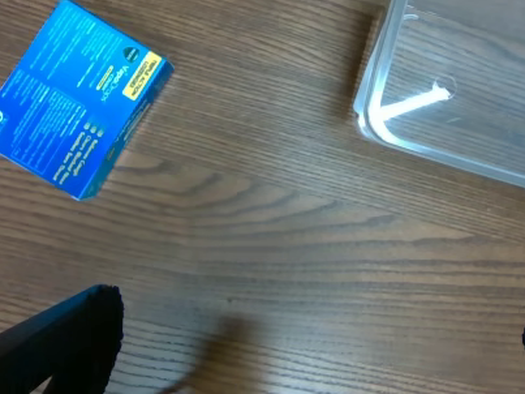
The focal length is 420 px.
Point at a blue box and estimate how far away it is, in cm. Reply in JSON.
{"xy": [87, 80], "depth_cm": 28.1}
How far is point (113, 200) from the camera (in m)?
0.310
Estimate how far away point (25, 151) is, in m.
0.277
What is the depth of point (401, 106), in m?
0.337
